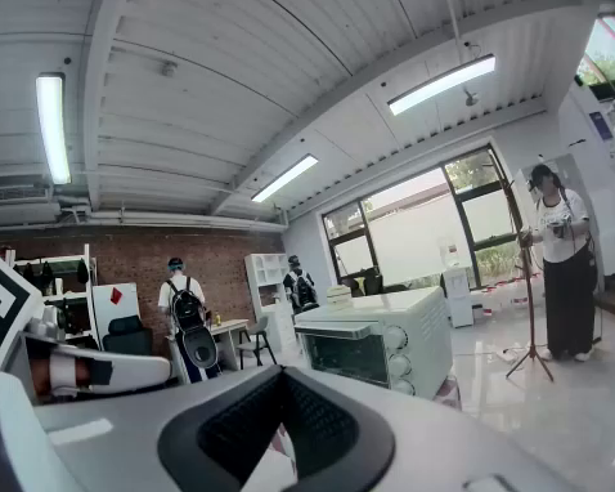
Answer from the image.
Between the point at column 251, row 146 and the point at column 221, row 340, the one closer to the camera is the point at column 251, row 146.
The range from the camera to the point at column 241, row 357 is 2.4 m.
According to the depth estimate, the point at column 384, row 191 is 3.6 m from the camera.
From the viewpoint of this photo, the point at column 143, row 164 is 1.8 m away.
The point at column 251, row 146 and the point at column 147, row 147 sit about 1.2 m from each other.
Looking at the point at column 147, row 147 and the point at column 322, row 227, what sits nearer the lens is the point at column 147, row 147.
